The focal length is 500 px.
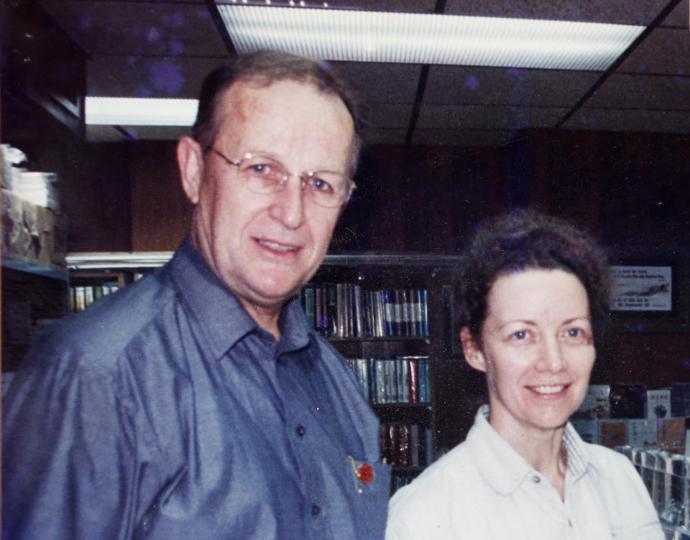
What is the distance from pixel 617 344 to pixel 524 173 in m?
1.39

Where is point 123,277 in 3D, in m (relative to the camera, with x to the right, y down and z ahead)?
(-1.33, 0.05, 3.01)

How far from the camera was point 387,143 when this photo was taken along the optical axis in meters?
3.86

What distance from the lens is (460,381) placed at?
3369 millimetres

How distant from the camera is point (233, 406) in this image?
889mm

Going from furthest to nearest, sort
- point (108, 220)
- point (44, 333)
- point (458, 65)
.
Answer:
point (108, 220) → point (458, 65) → point (44, 333)

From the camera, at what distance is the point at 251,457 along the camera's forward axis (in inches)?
33.4

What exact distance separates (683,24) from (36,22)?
2.93 metres

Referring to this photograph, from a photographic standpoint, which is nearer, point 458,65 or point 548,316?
point 548,316

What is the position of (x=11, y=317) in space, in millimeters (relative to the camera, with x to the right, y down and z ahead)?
(-624, 89, 937)

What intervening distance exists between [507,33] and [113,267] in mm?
2510

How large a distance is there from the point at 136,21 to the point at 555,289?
225cm

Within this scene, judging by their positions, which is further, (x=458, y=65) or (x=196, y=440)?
(x=458, y=65)

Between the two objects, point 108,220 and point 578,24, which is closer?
point 578,24

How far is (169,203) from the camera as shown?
12.0 ft

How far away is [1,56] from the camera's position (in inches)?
50.0

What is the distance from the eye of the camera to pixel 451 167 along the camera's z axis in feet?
12.7

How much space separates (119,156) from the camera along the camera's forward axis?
12.1ft

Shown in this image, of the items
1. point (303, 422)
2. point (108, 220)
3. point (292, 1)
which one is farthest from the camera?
point (108, 220)

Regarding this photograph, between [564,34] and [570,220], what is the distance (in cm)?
150

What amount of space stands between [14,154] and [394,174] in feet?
9.50

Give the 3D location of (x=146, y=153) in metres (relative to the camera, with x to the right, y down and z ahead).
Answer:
(-1.46, -0.86, 3.70)

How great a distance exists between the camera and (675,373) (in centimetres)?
350
